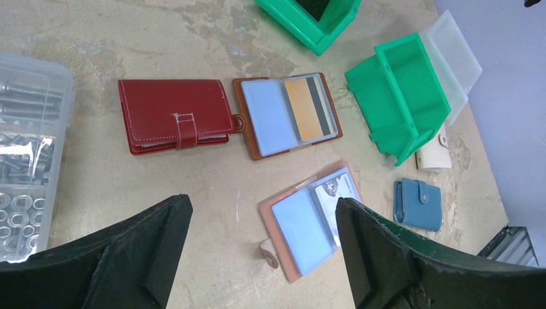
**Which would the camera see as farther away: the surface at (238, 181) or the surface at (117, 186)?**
the surface at (238, 181)

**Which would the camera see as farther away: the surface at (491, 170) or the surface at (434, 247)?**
the surface at (491, 170)

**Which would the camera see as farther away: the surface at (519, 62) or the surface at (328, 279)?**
the surface at (519, 62)

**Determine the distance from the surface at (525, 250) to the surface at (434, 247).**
82.5 centimeters

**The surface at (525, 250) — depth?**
66.0 centimeters

